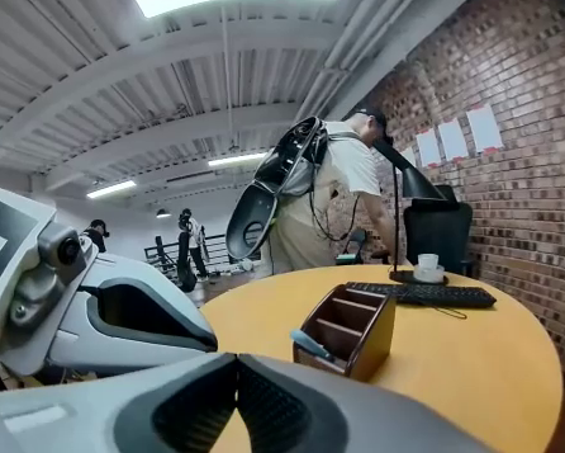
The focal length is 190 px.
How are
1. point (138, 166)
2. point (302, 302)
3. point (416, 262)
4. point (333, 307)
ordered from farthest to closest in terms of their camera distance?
point (138, 166) → point (416, 262) → point (302, 302) → point (333, 307)

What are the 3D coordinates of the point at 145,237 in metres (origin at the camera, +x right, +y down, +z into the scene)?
(-3.626, 0.205, 4.255)

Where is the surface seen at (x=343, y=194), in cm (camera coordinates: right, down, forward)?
(96.5, -50.2, 307.1)

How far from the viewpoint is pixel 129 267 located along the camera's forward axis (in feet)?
0.383

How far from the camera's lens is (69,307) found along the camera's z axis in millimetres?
63

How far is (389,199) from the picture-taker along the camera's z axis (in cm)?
217.3

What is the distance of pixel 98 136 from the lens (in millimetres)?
2118

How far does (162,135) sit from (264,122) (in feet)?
5.282

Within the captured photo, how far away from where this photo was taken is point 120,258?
4.62 inches

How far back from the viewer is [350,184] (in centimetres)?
96.8

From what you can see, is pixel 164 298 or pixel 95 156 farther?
pixel 95 156

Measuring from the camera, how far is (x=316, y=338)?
0.288 metres

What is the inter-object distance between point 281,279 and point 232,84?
268.5 centimetres

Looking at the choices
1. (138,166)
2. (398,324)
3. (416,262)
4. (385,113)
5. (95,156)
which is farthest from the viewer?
(138,166)

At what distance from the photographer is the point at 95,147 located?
7.526 ft

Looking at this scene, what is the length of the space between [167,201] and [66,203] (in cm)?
253.0

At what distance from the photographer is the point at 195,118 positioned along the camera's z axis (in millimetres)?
2688

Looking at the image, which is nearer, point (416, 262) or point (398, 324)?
point (398, 324)

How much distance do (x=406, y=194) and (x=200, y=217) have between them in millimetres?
4660

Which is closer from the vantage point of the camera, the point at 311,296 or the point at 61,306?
the point at 61,306

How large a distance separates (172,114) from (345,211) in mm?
3081

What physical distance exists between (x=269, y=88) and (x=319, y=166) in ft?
7.854

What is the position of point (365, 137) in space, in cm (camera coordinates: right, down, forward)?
(47.0, -49.4, 104.5)
